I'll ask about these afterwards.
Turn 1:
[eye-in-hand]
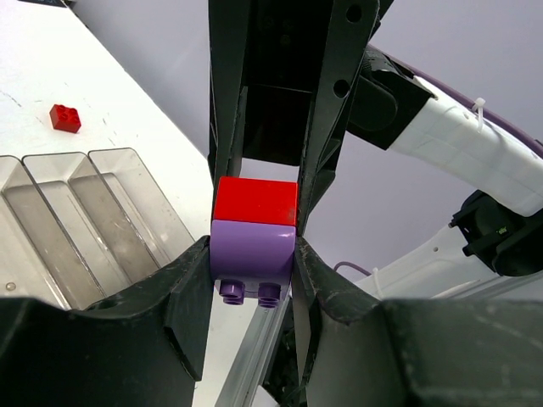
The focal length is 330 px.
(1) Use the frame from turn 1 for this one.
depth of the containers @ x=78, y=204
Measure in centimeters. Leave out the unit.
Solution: 43.2
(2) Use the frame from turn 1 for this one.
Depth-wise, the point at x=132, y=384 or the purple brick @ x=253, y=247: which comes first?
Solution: point at x=132, y=384
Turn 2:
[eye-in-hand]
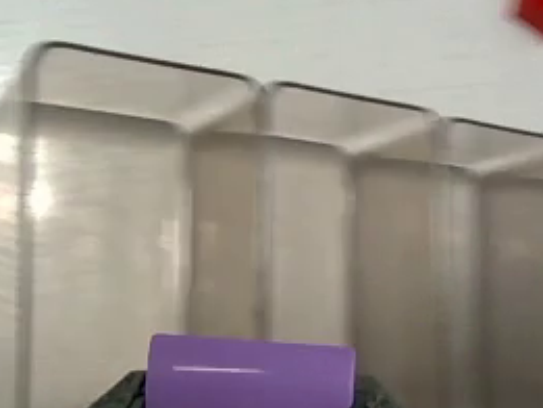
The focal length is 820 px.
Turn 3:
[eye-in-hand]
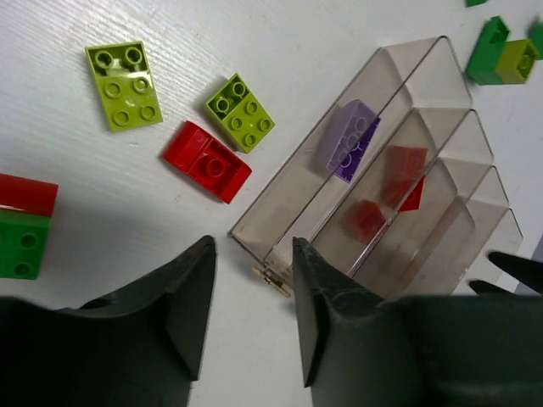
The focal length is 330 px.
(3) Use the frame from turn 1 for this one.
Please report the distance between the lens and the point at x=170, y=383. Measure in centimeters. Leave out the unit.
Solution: 7.8
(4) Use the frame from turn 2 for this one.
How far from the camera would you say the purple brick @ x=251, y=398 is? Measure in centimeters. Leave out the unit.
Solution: 12.1
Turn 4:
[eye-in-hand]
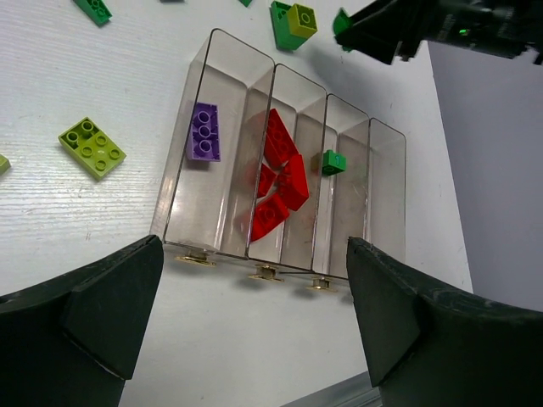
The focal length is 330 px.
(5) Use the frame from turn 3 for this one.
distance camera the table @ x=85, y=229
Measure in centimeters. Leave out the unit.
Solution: 22.1
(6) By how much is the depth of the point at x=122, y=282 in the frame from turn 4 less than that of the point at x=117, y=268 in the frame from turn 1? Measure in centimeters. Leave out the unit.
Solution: 31.4
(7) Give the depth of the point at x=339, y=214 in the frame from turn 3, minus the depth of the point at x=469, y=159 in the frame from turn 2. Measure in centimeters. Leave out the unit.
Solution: -7.2
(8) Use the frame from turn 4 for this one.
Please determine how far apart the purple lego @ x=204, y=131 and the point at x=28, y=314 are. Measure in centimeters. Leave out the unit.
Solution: 31.0
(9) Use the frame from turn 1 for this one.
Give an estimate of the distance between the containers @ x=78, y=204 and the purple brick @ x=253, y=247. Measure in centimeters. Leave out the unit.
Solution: 39.2
